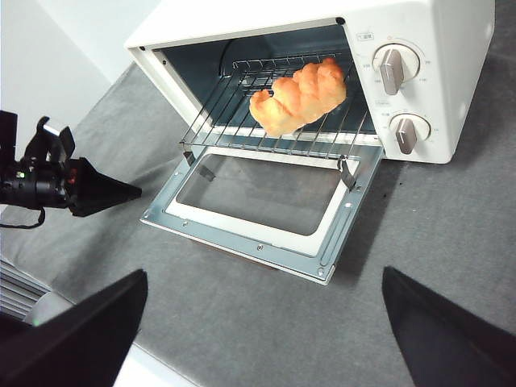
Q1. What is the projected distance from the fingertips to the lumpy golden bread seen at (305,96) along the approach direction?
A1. 28.8 cm

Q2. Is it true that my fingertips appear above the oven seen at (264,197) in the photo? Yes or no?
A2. No

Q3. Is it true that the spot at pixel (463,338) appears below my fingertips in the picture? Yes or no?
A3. Yes

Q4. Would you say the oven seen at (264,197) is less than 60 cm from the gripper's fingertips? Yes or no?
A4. Yes

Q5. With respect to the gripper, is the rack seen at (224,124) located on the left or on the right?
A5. Left

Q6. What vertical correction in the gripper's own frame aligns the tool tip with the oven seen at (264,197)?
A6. 11.1 cm down

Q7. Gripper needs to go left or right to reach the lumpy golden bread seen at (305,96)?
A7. Right

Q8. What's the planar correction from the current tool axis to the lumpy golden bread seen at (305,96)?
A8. 4.2 cm right; 2.8 cm up

